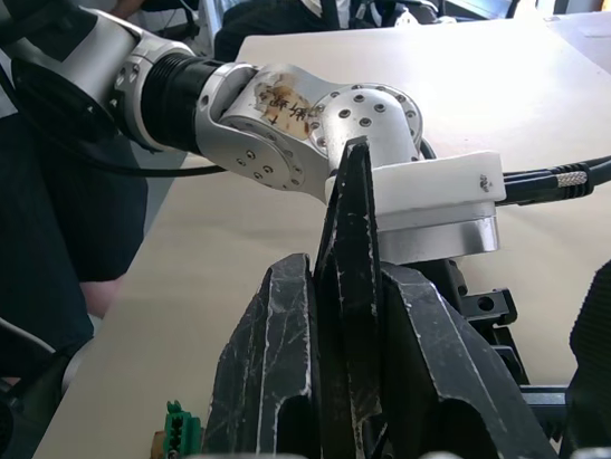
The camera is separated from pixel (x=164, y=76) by 24.3 centimeters.
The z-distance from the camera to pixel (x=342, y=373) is 7.7 centimeters.
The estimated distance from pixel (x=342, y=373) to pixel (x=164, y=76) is 21.6 centimeters.
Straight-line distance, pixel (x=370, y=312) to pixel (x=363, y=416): 1.9 centimeters.
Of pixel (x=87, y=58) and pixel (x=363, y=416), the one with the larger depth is pixel (x=87, y=58).
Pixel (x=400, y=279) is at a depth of 8.0 centimeters.
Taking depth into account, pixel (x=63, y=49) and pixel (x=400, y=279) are 24.6 centimeters apart.
